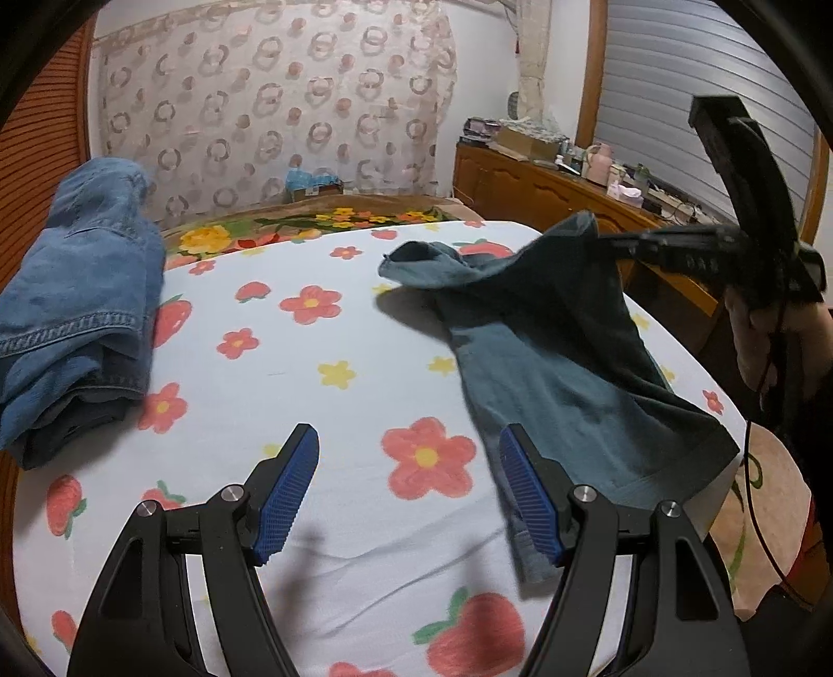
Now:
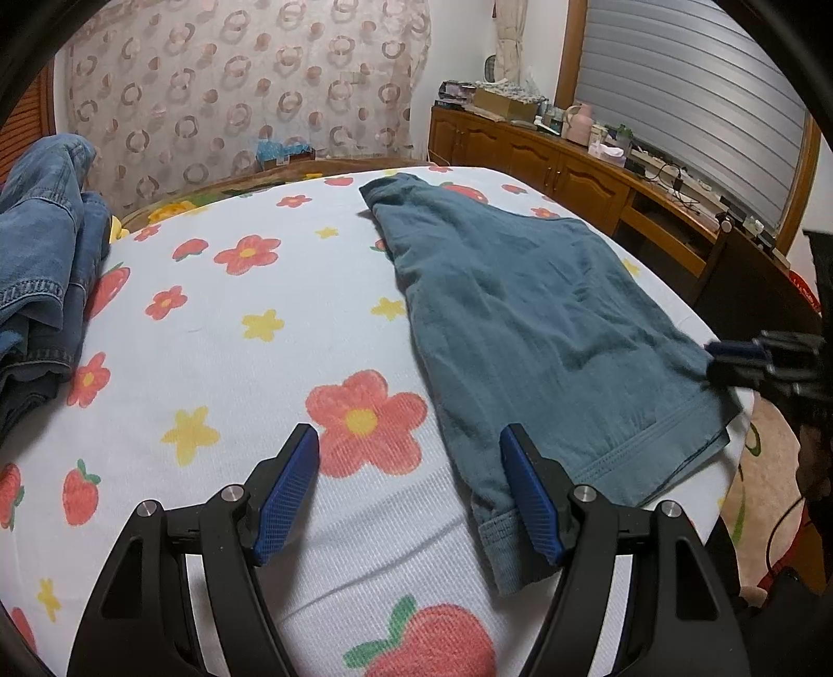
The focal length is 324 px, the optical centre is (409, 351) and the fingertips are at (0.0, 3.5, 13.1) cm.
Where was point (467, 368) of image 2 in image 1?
[511, 416]
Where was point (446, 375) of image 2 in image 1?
[494, 421]
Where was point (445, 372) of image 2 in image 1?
[494, 419]
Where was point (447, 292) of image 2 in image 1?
[493, 356]
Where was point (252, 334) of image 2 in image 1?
[328, 381]
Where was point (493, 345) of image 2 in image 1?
[529, 400]
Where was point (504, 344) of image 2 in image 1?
[537, 399]
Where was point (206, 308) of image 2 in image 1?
[280, 353]
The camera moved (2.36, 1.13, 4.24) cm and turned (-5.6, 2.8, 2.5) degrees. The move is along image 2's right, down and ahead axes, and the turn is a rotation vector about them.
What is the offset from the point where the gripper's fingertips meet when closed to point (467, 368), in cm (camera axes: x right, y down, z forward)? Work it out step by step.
In image 1: (511, 416)
Lens distortion: too large to triangulate
Depth by eye ≈ 14.3 cm
Right of the camera = (x − centre x) × depth / focal length = (467 − 409) × 14.3 / 324 = 2.6 cm
Down from the camera = (y − centre y) × depth / focal length = (368 − 351) × 14.3 / 324 = 0.8 cm
From the fingertips = (right, down, depth) − fingertips = (2.6, 0.8, 14.3) − (0.0, 3.5, 13.1) = (2.6, -2.7, 1.2) cm
Between the fingers? no
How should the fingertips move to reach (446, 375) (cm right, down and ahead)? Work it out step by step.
In image 1: (494, 421)
Lens distortion: too large to triangulate
Depth by eye ≈ 14.1 cm
Right of the camera = (x − centre x) × depth / focal length = (446 − 409) × 14.1 / 324 = 1.6 cm
Down from the camera = (y − centre y) × depth / focal length = (375 − 351) × 14.1 / 324 = 1.0 cm
From the fingertips = (right, down, depth) − fingertips = (1.6, 1.0, 14.1) − (0.0, 3.5, 13.1) = (1.6, -2.5, 1.0) cm
Between the fingers? no
